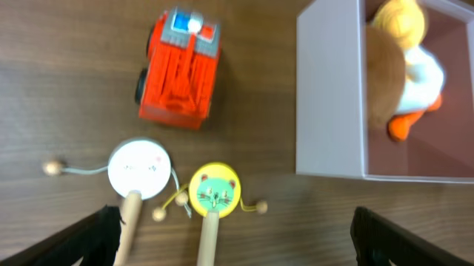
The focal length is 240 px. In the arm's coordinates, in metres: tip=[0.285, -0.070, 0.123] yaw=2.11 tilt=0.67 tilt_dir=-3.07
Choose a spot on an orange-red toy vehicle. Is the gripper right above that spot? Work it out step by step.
Orange-red toy vehicle: pixel (175, 87)
Spot straight below the gripper: (186, 187)
Gap right in the image ≈ -0.019 m
Gap up in the image ≈ 0.072 m
Image right, in the arm's axes = (cos(yaw), sin(yaw)) = (cos(2.11), sin(2.11)) = (-0.513, 0.858)
Image up, in the arm's axes = (-sin(yaw), cos(yaw)) = (-0.858, -0.513)
Move = gap right · image right + gap up · image up = -0.019 · (-0.513, 0.858) + 0.072 · (-0.858, -0.513) = (-0.052, -0.053) m
Goal = tip + move = (0.285, -0.070) + (-0.052, -0.053) = (0.233, -0.123) m
Length of the move = √((-0.052)² + (-0.053)²) = 0.074 m
Lined up (within 0.02 m)? 0.074 ≥ 0.02, so no
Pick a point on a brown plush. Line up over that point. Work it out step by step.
Brown plush: pixel (384, 54)
Spot straight below the gripper: (186, 187)
Gap right in the image ≈ 0.159 m
Gap up in the image ≈ 0.122 m
Image right, in the arm's axes = (cos(yaw), sin(yaw)) = (cos(2.11), sin(2.11)) = (-0.513, 0.858)
Image up, in the arm's axes = (-sin(yaw), cos(yaw)) = (-0.858, -0.513)
Move = gap right · image right + gap up · image up = 0.159 · (-0.513, 0.858) + 0.122 · (-0.858, -0.513) = (-0.186, 0.074) m
Goal = tip + move = (0.285, -0.070) + (-0.186, 0.074) = (0.099, 0.004) m
Length of the move = √((-0.186)² + 0.074²) = 0.200 m
Already lined up (within 0.02 m)? 0.200 ≥ 0.02, so no
